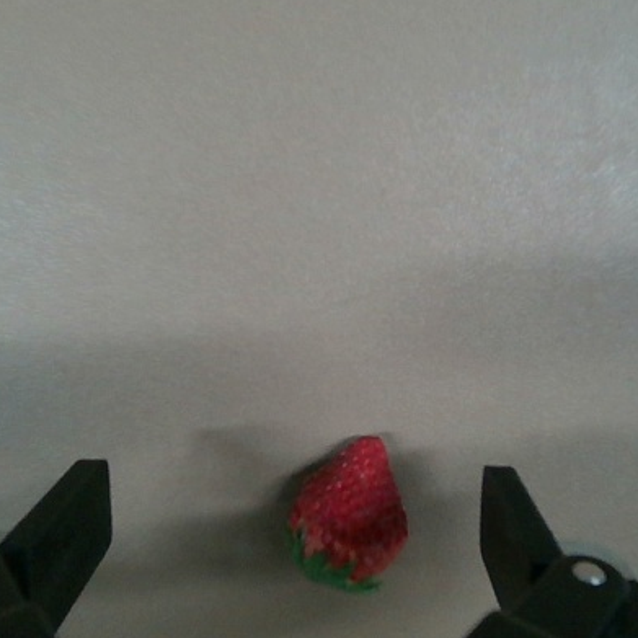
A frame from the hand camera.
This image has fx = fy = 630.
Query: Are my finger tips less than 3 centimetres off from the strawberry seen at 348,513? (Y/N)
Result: Y
